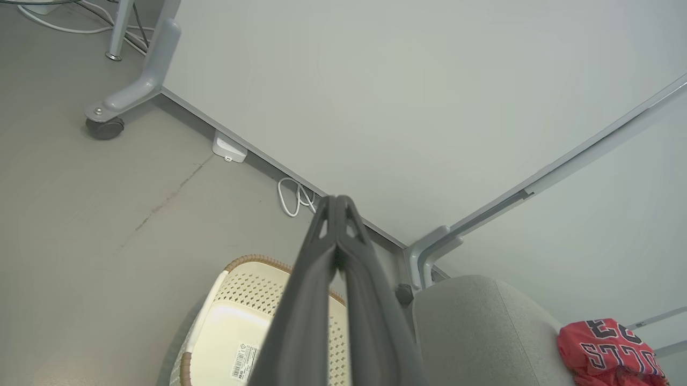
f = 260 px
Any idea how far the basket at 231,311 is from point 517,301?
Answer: around 61.1 centimeters
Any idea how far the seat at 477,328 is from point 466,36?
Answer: around 61.8 centimeters
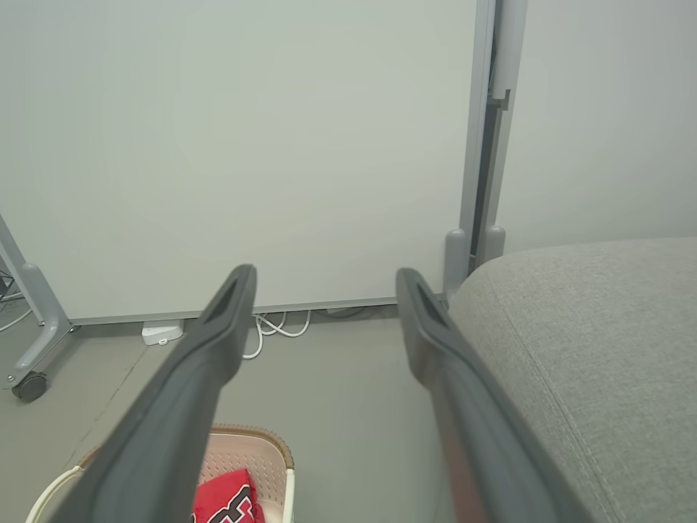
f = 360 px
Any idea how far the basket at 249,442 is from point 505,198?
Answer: around 62.8 centimeters
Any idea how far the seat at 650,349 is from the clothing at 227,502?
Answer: around 50.6 centimeters
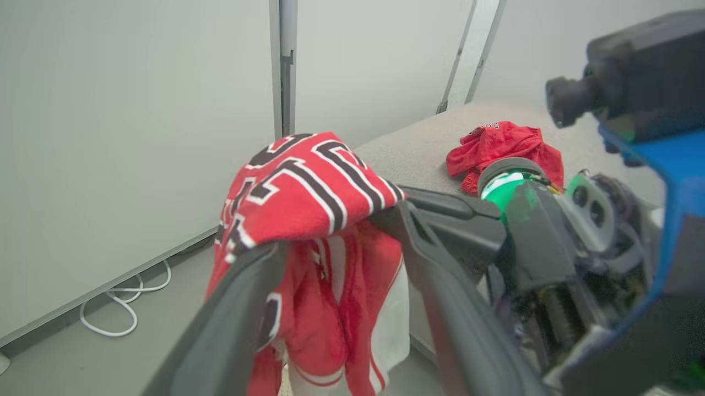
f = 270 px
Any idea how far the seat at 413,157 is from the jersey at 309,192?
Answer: around 49.5 centimeters
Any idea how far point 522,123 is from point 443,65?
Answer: around 64.4 centimeters
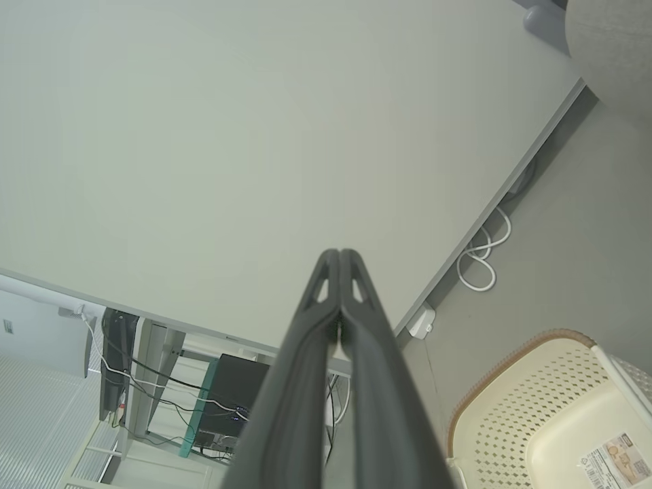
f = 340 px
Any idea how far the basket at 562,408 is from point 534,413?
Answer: around 4.1 centimeters
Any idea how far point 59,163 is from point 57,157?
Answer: around 1.2 centimeters
